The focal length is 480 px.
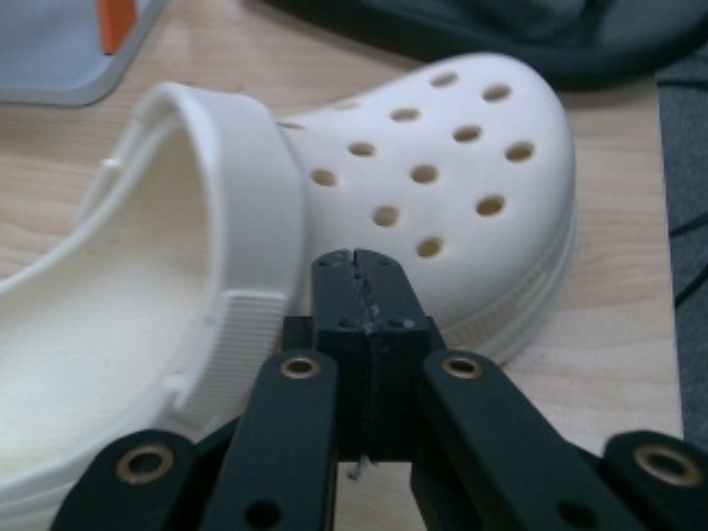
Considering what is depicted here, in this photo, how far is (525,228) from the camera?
0.144 meters

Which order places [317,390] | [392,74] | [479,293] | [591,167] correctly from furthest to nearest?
[392,74] → [591,167] → [479,293] → [317,390]

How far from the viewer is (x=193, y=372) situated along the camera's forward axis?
97 mm

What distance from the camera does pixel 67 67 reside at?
11.06 inches

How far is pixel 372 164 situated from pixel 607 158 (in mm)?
141

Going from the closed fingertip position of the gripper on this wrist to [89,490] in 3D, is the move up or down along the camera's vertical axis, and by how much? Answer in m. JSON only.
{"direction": "down", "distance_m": 0.018}

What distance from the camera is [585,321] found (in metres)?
0.195

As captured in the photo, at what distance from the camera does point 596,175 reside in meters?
0.228

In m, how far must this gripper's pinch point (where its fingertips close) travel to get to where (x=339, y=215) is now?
0.029

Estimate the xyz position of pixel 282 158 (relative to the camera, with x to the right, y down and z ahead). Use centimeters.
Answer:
(-1.8, -2.6, 11.6)

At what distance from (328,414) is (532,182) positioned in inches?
4.38

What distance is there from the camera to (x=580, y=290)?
0.202 m

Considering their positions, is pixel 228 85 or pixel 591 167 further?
pixel 228 85

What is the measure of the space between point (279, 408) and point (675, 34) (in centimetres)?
27.4

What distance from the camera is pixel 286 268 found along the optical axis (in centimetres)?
9.5

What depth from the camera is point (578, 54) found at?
238mm

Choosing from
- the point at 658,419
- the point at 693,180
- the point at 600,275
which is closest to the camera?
the point at 658,419

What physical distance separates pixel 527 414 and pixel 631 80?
9.68 inches

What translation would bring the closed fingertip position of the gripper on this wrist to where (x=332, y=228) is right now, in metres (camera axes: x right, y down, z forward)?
(-0.005, -0.016, 0.013)

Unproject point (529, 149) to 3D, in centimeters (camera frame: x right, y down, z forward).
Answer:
(5.4, -3.6, 15.4)

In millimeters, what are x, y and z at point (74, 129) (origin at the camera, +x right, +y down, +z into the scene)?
(-166, -81, 271)

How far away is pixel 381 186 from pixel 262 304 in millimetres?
62

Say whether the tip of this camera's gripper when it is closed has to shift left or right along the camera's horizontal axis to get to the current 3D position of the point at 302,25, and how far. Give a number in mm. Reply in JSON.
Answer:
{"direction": "left", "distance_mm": 32}

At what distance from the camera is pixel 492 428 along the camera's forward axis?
61 mm

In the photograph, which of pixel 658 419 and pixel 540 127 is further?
pixel 658 419

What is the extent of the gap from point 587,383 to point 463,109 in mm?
110

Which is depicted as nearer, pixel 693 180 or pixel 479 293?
pixel 479 293
